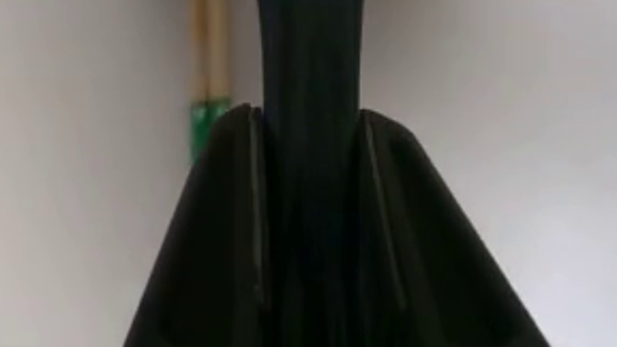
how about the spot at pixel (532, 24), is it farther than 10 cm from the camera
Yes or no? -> yes
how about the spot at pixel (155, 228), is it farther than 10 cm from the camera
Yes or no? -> yes
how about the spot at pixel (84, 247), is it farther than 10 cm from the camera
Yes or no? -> yes
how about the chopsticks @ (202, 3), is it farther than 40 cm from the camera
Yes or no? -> no
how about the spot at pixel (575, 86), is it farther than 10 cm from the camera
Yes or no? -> yes
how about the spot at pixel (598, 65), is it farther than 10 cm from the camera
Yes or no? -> yes
